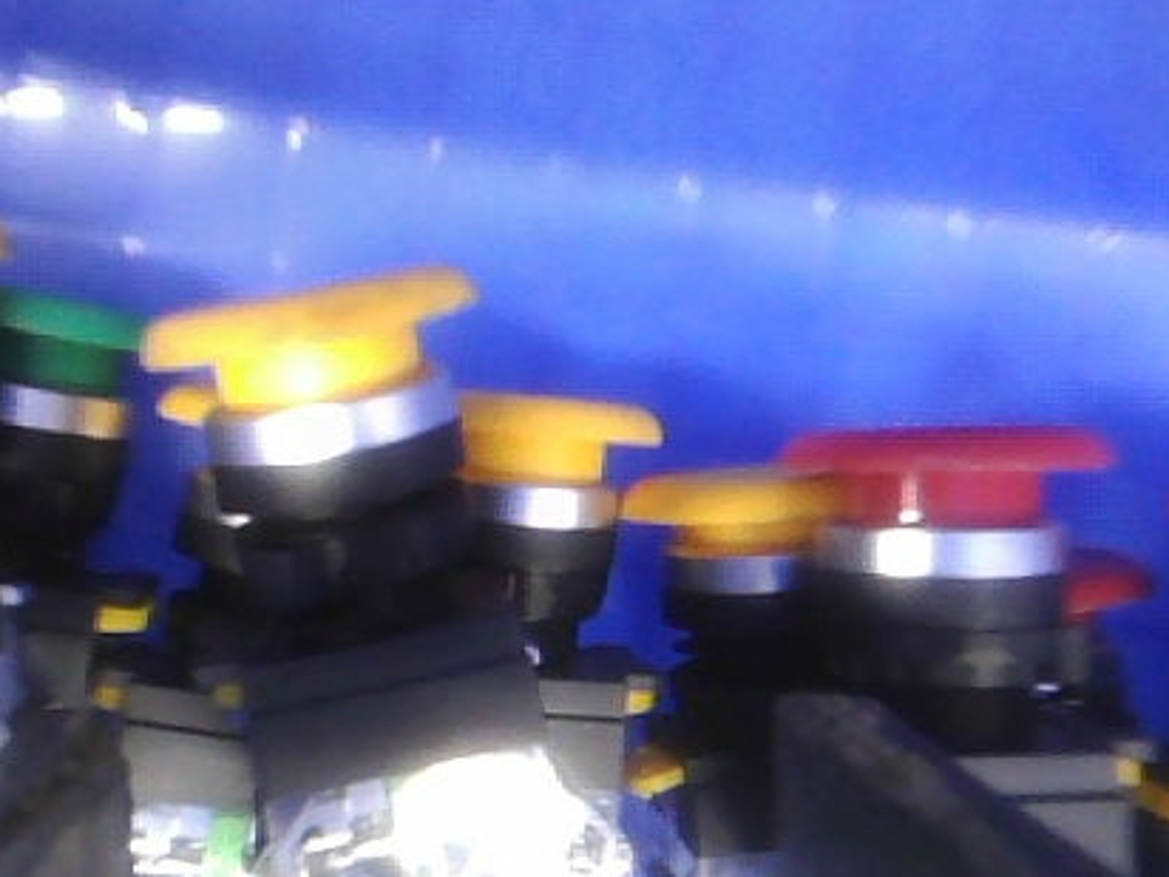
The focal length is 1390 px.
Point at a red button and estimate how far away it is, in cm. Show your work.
Position in the image: (912, 475)
Endpoints: (949, 427), (949, 526)
Size in the image = 526 - 427 = 99 px
Physical size: about 1.2 cm
Depth = focal length * physical size / size in the image = 1390 * 1.2 / 99 = 16.8 cm
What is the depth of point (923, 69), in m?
0.221
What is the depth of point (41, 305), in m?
0.174
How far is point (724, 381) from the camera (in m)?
0.219
